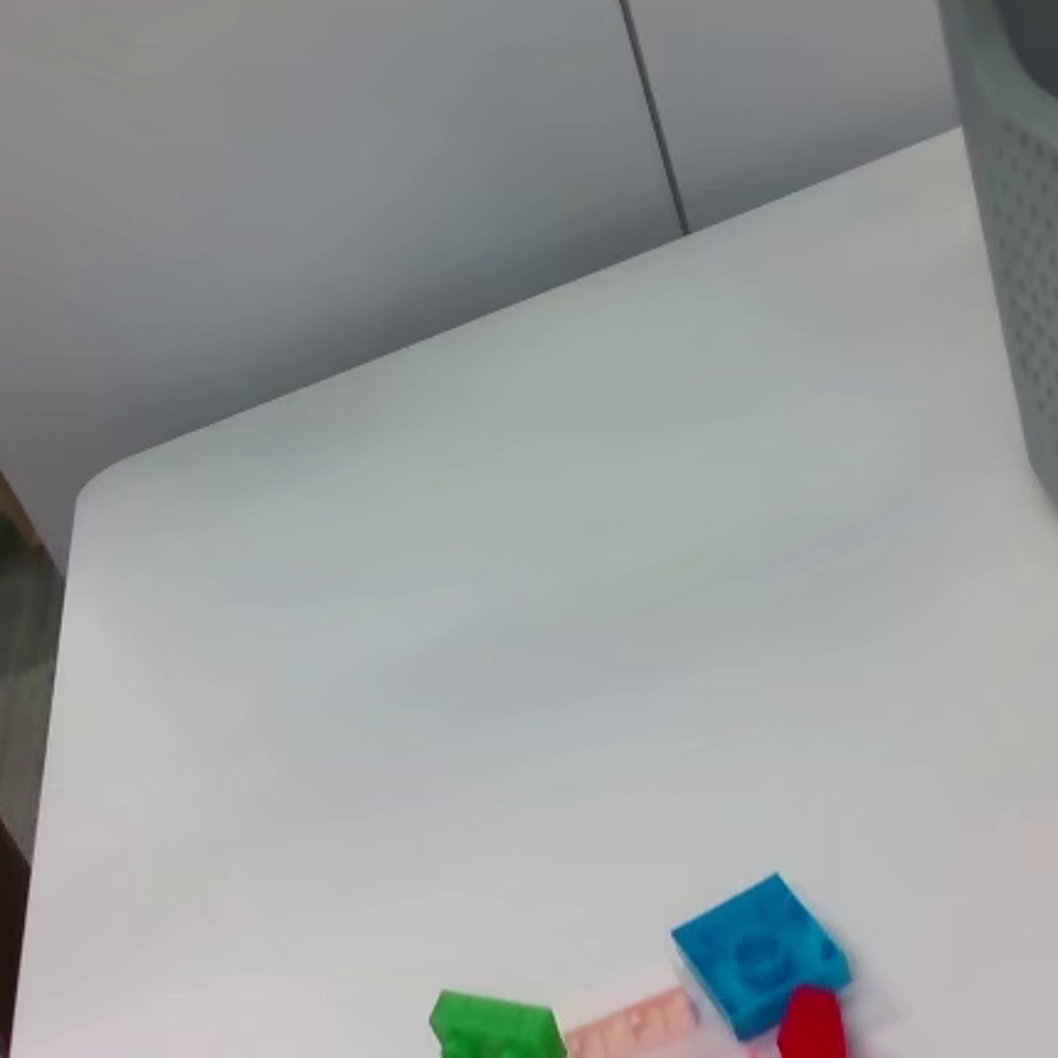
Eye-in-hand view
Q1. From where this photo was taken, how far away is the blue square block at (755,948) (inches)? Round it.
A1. Estimated at 14 in.

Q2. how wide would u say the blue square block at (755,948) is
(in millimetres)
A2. Around 32 mm across.

